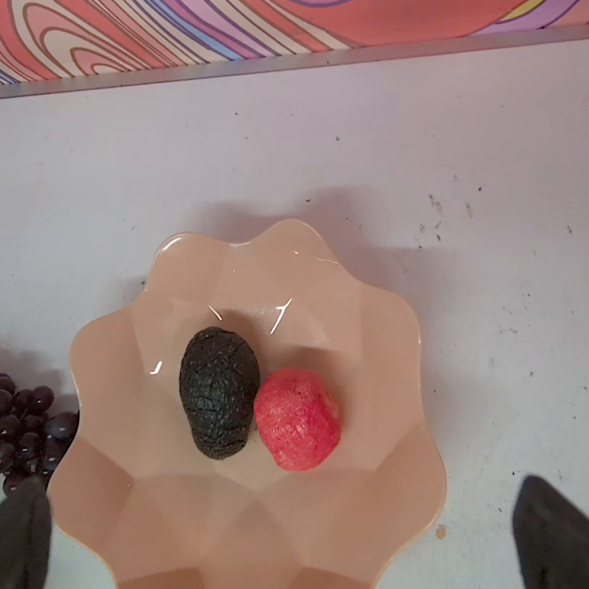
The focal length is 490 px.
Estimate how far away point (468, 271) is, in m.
0.394
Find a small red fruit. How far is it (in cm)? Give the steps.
Location: (295, 407)
Edges: (263, 439), (331, 397)
Span in pixels = √((331 - 263)² + (439 - 397)²) = 80 px
True span ≈ 5.0 cm
Depth = focal length × true span / span in pixels = 490 × 5.0 / 80 = 30.6 cm
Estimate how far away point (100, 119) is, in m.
0.545
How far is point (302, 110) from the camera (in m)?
0.502
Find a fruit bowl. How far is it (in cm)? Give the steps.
Location: (246, 553)
Edges: (54, 474), (427, 425)
Span in pixels = √((427 - 54)² + (474 - 425)²) = 376 px
True span ≈ 24.3 cm
Depth = focal length × true span / span in pixels = 490 × 24.3 / 376 = 31.7 cm
